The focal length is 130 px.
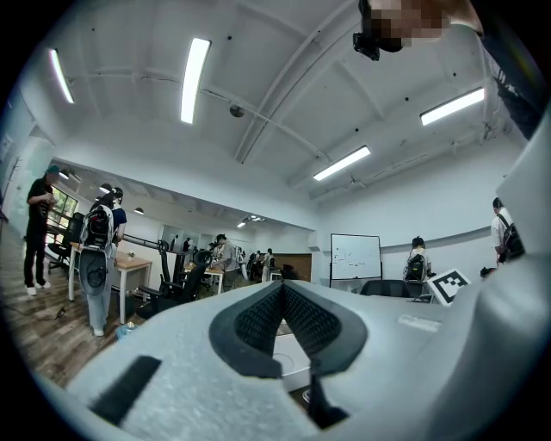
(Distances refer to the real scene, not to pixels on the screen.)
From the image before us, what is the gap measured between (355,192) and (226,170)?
3.331 meters

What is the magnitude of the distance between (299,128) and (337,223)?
260.7cm

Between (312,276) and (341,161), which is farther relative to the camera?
(312,276)

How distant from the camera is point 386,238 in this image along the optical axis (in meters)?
2.296

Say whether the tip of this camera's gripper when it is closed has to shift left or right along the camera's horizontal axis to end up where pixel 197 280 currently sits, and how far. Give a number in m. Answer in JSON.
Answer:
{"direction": "left", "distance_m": 0.811}

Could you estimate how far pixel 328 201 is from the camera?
392.2 centimetres

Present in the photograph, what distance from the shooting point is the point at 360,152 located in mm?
1720

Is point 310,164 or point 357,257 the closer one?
point 357,257

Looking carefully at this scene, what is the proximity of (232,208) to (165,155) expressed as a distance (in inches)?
75.45

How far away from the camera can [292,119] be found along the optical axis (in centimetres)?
196.7

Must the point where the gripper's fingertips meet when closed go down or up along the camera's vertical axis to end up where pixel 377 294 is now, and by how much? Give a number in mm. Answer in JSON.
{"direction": "down", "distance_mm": 472}

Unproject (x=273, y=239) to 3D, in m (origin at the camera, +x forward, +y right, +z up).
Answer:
(5.754, -0.210, -0.874)

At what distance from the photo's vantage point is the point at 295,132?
7.257ft

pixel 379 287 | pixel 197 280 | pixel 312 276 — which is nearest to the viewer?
pixel 379 287

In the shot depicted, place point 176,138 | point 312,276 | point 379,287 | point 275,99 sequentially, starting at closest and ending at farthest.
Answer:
1. point 379,287
2. point 275,99
3. point 176,138
4. point 312,276

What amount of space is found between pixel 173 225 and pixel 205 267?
15.282 feet

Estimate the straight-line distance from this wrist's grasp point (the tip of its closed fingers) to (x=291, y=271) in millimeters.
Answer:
2607

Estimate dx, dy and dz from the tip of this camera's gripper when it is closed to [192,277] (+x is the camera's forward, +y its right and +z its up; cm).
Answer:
(84.9, -75.7, -45.7)

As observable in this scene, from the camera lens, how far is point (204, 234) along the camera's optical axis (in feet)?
15.656

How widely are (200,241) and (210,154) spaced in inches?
136.30

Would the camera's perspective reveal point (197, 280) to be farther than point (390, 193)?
No

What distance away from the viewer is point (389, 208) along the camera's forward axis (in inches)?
93.00

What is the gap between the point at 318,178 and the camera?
255.3 centimetres

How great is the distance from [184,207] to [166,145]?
289.0 cm

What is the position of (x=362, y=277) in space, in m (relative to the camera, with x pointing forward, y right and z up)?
(2.125, 1.618, -1.125)

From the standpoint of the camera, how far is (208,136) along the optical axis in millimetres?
2410

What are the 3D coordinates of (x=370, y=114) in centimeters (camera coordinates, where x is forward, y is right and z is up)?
(154.0, 155.3, 176.0)
